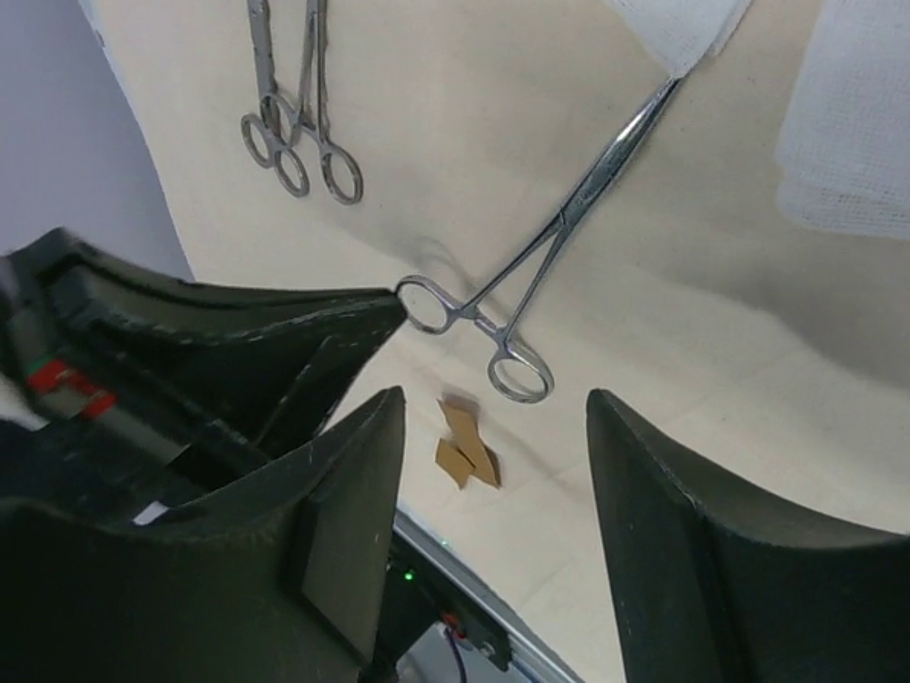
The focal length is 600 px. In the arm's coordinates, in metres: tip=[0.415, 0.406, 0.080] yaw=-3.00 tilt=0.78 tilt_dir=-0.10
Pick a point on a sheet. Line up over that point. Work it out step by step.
Sheet: pixel (809, 358)
Where the gripper would land: (631, 292)
Offset right in the image ≈ 0.052 m
Offset up in the image ≈ 0.007 m (measured parallel to the ground, though from here the point appears below the landing spot)
Image right, in the arm's axes = (cos(yaw), sin(yaw)) = (cos(-3.00), sin(-3.00)) = (-0.990, -0.141)
Image up, in the arm's axes = (-sin(yaw), cos(yaw)) = (0.141, -0.990)
Move = offset right × image right + offset up × image up = 0.052 × (-0.990, -0.141) + 0.007 × (0.141, -0.990) = (-0.050, -0.014) m
New position = tip + move = (0.415, 0.406) + (-0.050, -0.014) = (0.365, 0.392) m
Length of the move = √((-0.050)² + (-0.014)²) = 0.052 m
Already lined up (within 0.02 m)? 0.052 ≥ 0.02, so no
